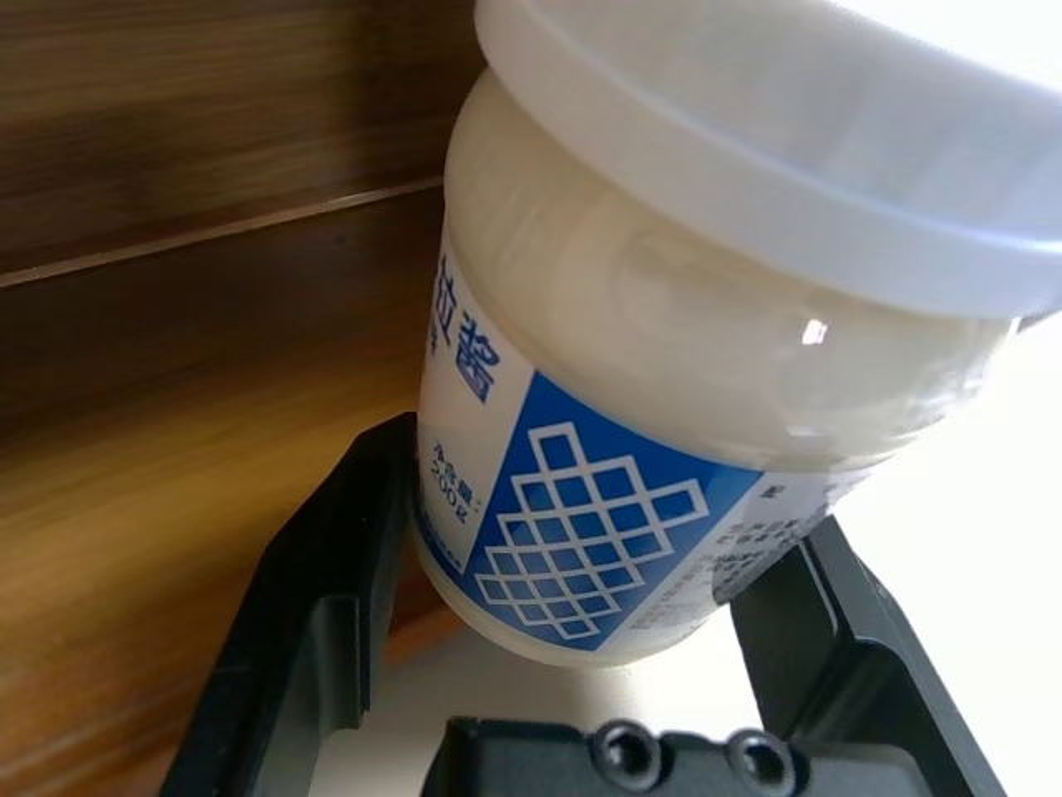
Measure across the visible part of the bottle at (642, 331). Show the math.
Physical span ≈ 5.3 cm
Edges: (431, 325), (1000, 343)
Span in the image = √((1000 - 431)² + (343 - 325)²) = 569 px
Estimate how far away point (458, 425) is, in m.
0.069
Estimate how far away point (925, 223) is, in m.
0.048
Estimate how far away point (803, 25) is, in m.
0.044
